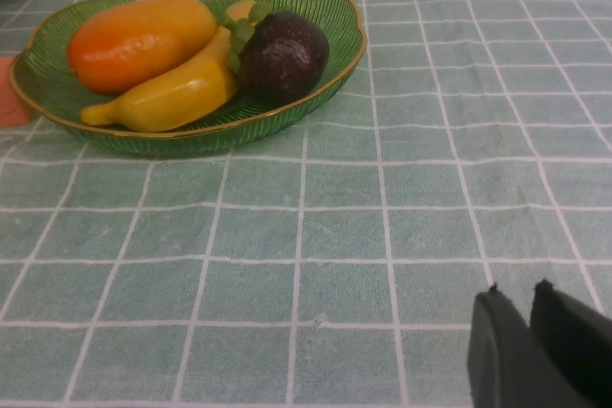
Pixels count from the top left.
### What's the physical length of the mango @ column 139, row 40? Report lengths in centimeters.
~10.7 centimeters

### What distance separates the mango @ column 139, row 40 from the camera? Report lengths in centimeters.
~36.6 centimeters

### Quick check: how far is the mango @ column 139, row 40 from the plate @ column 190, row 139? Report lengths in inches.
~3.7 inches

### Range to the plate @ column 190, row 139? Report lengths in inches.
~12.6 inches

